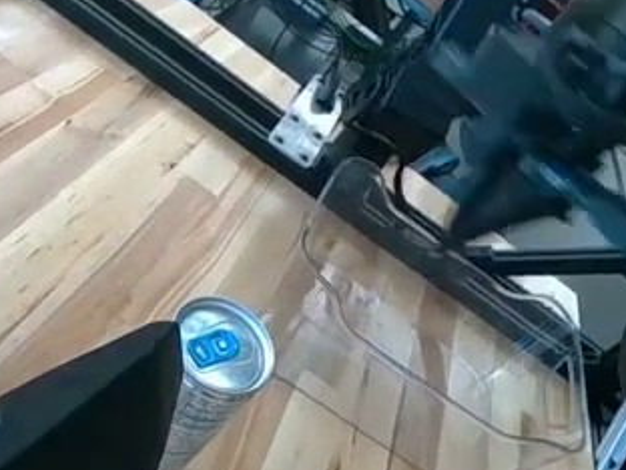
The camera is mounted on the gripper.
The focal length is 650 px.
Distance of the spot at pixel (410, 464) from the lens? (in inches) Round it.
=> The spot at pixel (410, 464) sits about 20 in away.
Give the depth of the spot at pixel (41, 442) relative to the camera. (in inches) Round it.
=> It's about 3 in away.
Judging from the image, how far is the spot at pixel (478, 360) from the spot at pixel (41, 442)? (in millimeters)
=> About 606 mm, straight-line.
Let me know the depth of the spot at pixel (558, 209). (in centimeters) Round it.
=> Maybe 35 cm.
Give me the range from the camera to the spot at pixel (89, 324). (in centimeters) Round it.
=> 43 cm.
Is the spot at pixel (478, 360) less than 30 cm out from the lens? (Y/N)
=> N
